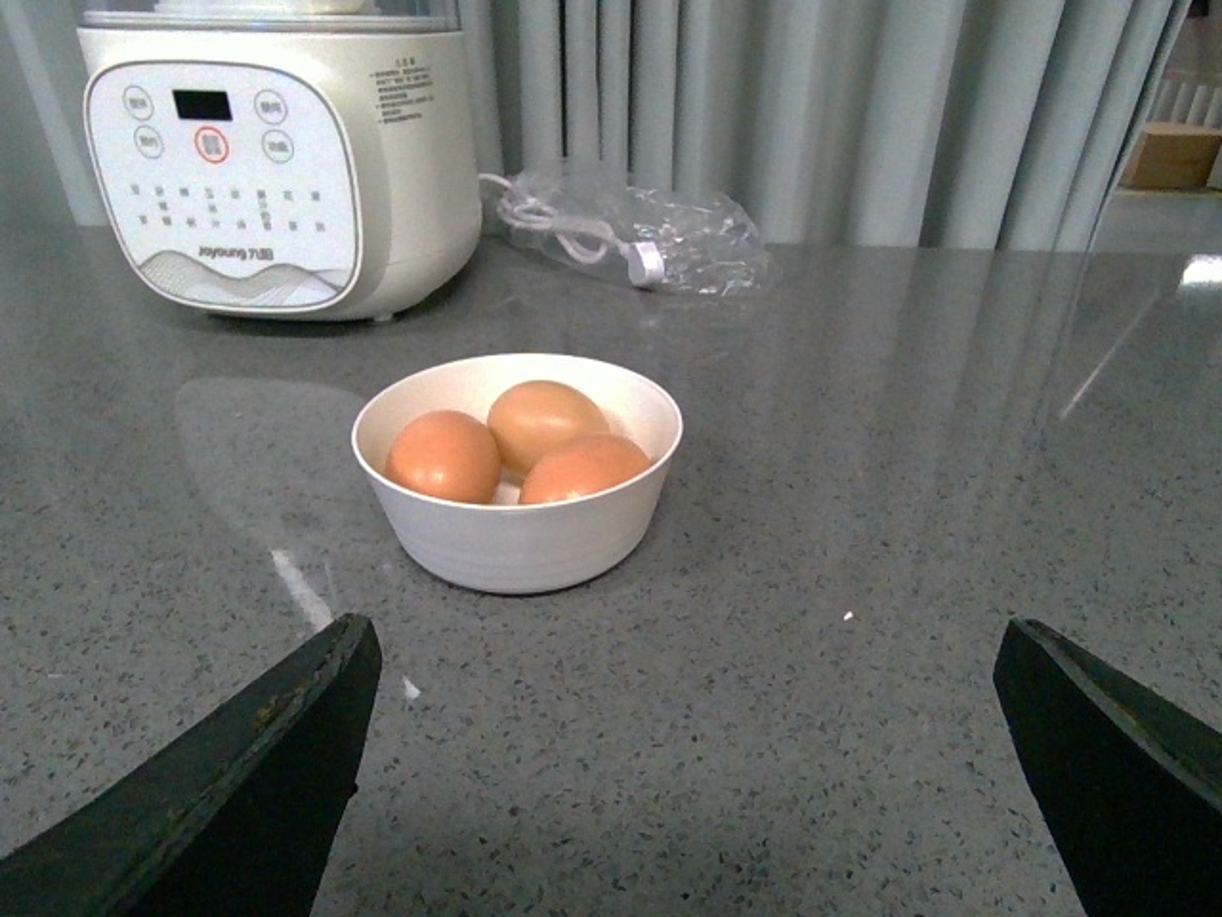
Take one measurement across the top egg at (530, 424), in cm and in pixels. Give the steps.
Actual size ≈ 3.9 cm
Edges: (497, 443), (584, 395)
Size in pixels = sqrt((584 - 497)^2 + (443 - 395)^2) = 99 px
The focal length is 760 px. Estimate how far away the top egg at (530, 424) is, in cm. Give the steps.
Distance from the camera = focal length * actual size / size in pixels = 760 * 3.9 / 99 = 29.9 cm
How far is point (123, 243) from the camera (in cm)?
43.6
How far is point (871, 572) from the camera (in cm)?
28.1
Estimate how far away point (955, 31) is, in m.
0.60
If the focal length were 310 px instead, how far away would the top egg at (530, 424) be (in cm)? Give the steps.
Distance from the camera = focal length * actual size / size in pixels = 310 * 3.9 / 99 = 12.2 cm
